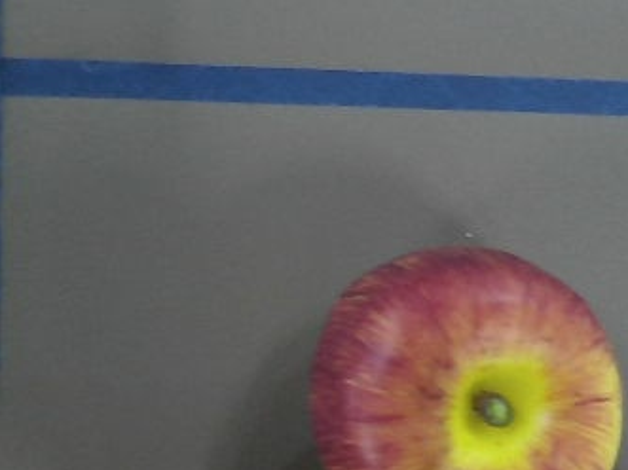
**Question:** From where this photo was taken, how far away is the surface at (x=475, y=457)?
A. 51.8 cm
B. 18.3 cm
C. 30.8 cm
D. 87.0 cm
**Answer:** B. 18.3 cm

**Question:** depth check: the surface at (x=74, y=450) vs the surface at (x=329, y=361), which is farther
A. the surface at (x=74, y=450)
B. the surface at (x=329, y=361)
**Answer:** A. the surface at (x=74, y=450)

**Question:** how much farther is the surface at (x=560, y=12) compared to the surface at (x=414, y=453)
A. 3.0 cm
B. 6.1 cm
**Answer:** B. 6.1 cm

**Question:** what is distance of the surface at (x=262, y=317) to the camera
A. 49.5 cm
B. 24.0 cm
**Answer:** B. 24.0 cm

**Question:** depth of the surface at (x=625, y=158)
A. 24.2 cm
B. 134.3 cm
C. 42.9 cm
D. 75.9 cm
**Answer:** A. 24.2 cm

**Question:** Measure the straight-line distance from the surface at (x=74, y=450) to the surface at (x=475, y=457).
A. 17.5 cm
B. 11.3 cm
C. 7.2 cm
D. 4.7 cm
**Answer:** B. 11.3 cm

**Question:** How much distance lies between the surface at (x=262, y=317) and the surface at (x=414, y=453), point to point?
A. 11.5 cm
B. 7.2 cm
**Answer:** B. 7.2 cm

